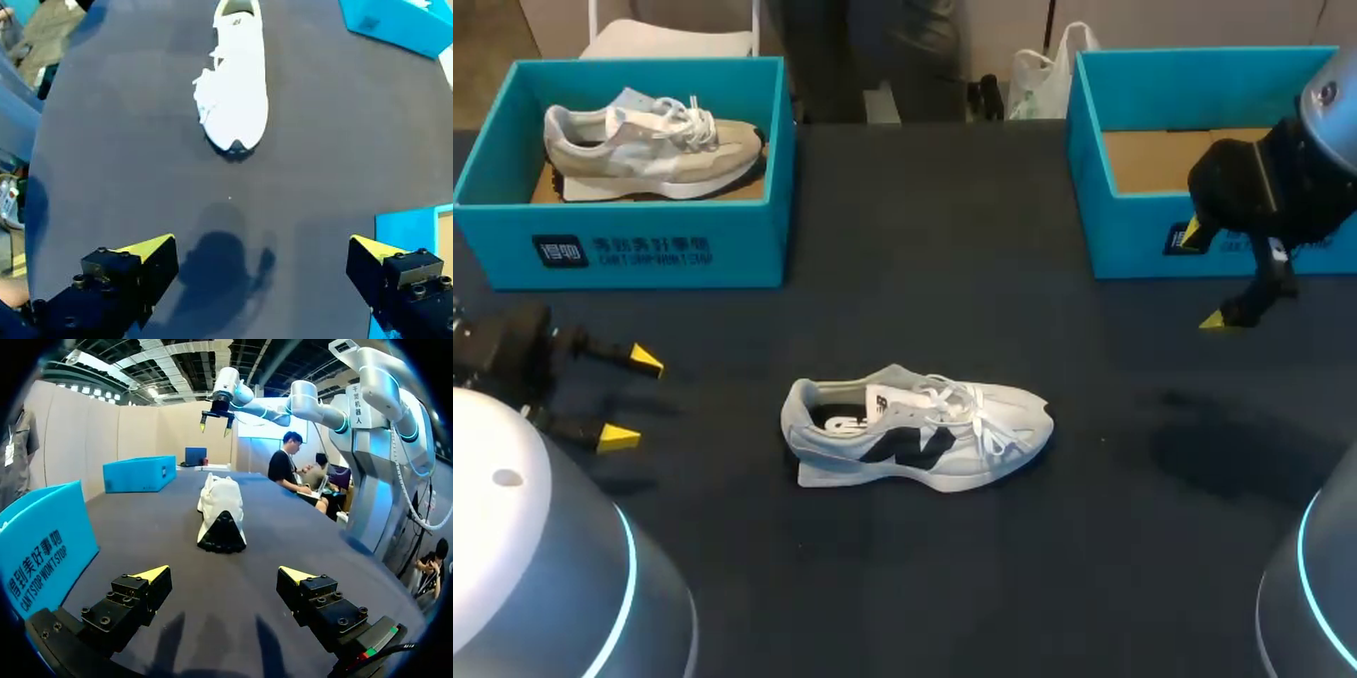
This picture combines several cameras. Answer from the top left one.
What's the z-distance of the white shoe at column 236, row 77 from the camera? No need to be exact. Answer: Around 31 cm.
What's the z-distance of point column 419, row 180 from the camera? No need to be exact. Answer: Around 36 cm.
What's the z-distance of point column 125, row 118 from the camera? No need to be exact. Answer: Around 38 cm.
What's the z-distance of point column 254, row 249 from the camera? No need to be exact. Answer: Around 34 cm.
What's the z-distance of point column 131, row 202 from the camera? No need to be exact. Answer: Around 35 cm.
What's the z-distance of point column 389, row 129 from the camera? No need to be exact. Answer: Around 38 cm.
